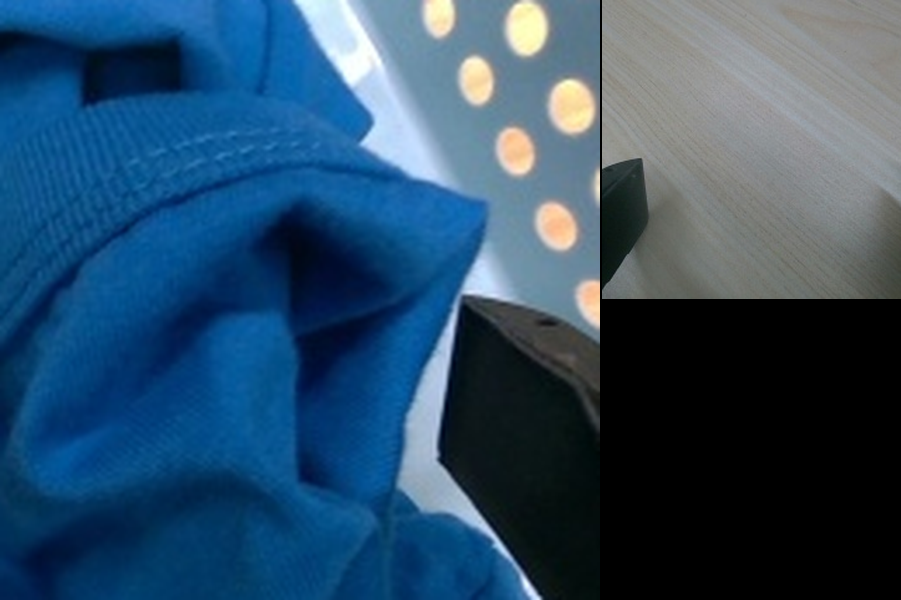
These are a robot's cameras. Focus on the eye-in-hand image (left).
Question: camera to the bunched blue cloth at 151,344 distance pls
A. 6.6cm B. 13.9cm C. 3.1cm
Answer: A

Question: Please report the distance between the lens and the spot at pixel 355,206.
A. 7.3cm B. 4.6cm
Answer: A

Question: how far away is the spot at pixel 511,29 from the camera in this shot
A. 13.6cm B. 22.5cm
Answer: A

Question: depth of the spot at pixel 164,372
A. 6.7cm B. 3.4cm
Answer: A

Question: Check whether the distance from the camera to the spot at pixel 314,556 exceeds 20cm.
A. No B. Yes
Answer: A

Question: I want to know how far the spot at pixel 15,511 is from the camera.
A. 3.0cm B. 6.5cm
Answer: B

